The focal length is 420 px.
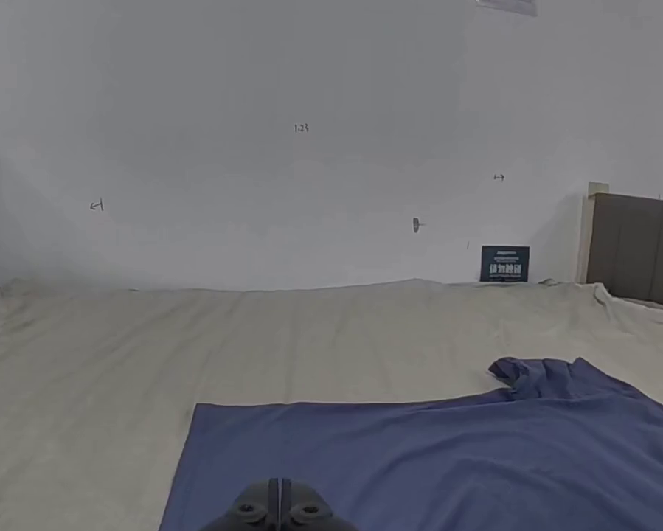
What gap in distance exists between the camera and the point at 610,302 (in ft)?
3.10

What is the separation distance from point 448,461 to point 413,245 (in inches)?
34.85

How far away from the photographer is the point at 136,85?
1.10 m

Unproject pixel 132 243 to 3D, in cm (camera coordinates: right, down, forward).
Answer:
(-61.2, -7.6, 119.5)

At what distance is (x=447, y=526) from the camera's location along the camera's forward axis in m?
0.33

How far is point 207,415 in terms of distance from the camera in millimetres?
494

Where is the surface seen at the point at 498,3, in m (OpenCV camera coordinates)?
(0.557, -0.848, 1.132)

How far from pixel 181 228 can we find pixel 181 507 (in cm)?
98.0

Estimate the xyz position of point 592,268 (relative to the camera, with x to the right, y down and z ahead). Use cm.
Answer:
(82.8, -0.7, 117.3)

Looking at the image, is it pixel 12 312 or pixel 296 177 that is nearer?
pixel 12 312

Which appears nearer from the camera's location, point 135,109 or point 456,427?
point 456,427

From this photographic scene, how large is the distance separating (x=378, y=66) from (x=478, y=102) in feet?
1.06

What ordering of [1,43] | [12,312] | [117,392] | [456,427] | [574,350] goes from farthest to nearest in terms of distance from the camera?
[1,43] > [12,312] > [574,350] > [117,392] > [456,427]

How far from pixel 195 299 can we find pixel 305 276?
35.9 cm

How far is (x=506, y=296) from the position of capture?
3.530 ft

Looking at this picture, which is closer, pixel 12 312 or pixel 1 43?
pixel 12 312

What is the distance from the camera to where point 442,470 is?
415 millimetres

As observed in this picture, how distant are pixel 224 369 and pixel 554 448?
1.623ft

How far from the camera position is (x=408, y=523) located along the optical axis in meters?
0.34

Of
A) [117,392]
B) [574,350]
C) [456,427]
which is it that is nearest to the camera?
[456,427]

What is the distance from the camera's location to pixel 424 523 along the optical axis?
33.8cm

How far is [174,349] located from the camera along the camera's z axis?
70.5 cm

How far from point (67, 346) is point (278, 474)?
0.54 m
